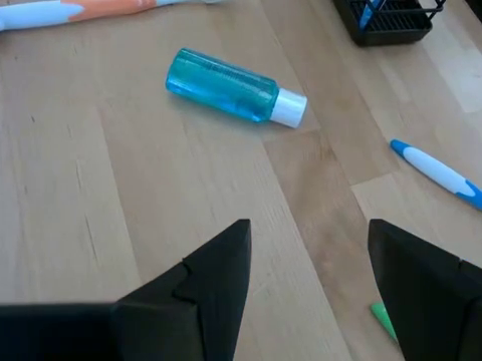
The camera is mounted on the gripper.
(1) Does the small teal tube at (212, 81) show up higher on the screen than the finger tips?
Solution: yes
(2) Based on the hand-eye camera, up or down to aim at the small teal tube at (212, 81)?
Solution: up
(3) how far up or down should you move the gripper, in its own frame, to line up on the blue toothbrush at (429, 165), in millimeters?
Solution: down: 20 millimetres
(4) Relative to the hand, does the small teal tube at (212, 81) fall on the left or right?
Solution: left
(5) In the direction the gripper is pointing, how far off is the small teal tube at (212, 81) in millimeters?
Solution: 122 millimetres
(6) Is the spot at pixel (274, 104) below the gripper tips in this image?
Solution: no
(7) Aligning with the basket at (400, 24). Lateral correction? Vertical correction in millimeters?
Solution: right: 91 millimetres, up: 82 millimetres
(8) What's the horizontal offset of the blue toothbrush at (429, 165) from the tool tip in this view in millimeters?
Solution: right: 97 millimetres
